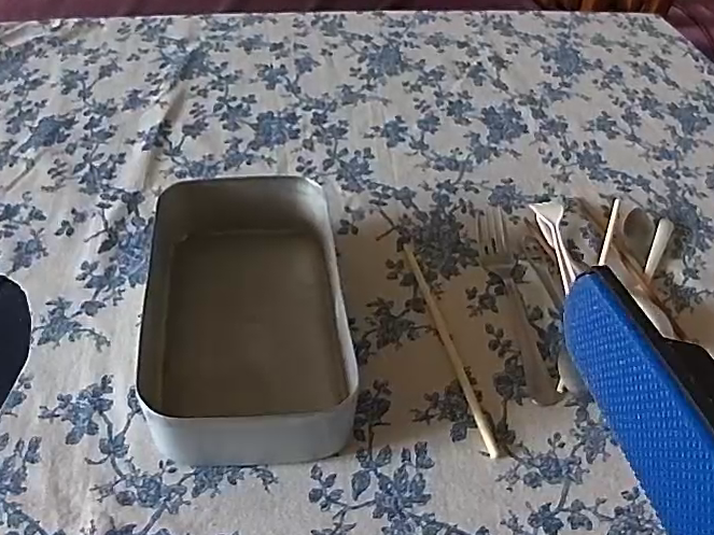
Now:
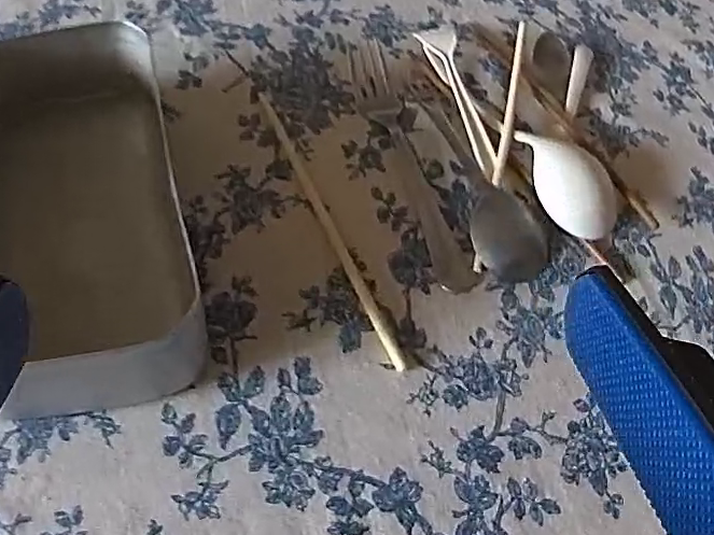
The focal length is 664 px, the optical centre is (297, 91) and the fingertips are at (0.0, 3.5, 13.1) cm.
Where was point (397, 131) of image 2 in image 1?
[510, 282]
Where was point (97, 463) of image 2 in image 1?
[256, 503]
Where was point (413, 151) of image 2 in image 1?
[520, 298]
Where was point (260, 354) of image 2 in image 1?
[390, 437]
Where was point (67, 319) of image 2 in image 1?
[241, 398]
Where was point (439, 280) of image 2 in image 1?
[531, 395]
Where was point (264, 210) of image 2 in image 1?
[402, 333]
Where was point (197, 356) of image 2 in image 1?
[344, 434]
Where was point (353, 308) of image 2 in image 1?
[463, 410]
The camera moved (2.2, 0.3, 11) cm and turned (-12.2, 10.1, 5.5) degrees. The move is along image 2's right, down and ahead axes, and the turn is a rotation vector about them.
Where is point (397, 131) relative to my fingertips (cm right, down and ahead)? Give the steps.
Match in image 1: (510, 282)
Lens distortion: too large to triangulate
Depth ≈ 38.5 cm
Right of the camera = (x - centre x) · depth / focal length = (397 - 297) · 38.5 / 664 = 5.8 cm
Down from the camera = (y - centre y) · depth / focal length = (131 - 91) · 38.5 / 664 = 2.3 cm
Offset = (right, down, depth) - fingertips = (5.8, 2.3, 38.5) - (0.0, 3.5, 13.1) = (5.8, -1.2, 25.4) cm
Between the fingers? no
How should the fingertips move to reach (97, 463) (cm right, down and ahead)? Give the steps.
Match in image 1: (256, 503)
Lens distortion: too large to triangulate
Depth ≈ 23.8 cm
Right of the camera ≈ -8.4 cm
Down from the camera ≈ 15.6 cm
Offset = (right, down, depth) - fingertips = (-8.4, 15.6, 23.8) - (0.0, 3.5, 13.1) = (-8.4, 12.1, 10.7) cm
Between the fingers? no
